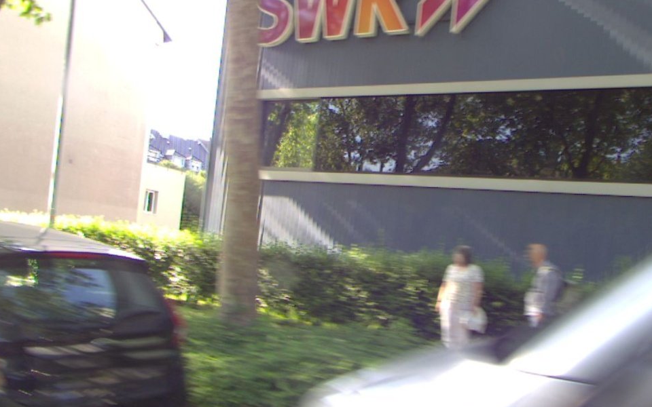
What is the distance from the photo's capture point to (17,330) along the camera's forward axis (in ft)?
9.99

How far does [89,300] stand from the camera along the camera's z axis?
11.6 ft

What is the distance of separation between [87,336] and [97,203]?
111ft

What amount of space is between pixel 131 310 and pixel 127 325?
235 mm

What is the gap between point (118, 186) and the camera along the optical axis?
36.5m

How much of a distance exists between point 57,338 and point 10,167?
31.3 metres

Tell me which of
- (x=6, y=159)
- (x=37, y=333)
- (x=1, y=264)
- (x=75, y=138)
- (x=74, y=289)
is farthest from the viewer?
(x=75, y=138)

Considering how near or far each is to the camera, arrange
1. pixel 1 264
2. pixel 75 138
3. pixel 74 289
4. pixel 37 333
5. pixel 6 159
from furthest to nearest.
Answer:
pixel 75 138 > pixel 6 159 > pixel 74 289 > pixel 1 264 > pixel 37 333

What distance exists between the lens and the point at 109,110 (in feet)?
118

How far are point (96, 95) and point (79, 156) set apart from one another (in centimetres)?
314

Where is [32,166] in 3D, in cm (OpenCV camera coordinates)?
(-1369, -153, 3239)

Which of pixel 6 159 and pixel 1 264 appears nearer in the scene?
pixel 1 264

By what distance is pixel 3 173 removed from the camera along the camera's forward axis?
103 ft

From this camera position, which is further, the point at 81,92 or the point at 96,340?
the point at 81,92

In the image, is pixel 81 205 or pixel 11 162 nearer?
pixel 11 162

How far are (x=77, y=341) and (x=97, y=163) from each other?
33.9 meters

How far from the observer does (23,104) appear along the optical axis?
105ft

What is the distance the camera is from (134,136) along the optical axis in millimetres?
37320

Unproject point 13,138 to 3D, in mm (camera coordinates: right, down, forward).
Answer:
(-14126, -2715, 31676)

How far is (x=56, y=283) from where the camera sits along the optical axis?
339 centimetres

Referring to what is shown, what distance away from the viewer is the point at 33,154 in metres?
32.4

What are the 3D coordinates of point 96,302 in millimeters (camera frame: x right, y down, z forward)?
(-1318, 558, 3883)

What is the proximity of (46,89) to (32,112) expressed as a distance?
1342 mm
